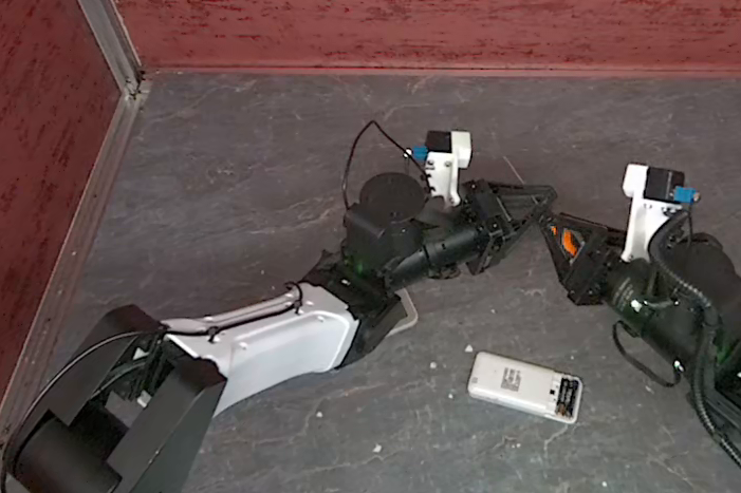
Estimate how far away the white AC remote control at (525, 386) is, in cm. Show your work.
Opposite edges: (469, 372), (581, 400)
True span ≈ 13.3 cm
Span in pixels = sqrt((581 - 469)^2 + (400 - 372)^2) = 115 px
Focal length ≈ 770 px
Depth = focal length * true span / span in pixels = 770 * 13.3 / 115 = 89.1 cm
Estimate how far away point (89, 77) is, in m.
1.161
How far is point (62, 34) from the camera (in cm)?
108.5
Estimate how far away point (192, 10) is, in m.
1.178
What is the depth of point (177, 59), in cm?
126.2
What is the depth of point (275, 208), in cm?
107.8
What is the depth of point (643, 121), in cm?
118.3
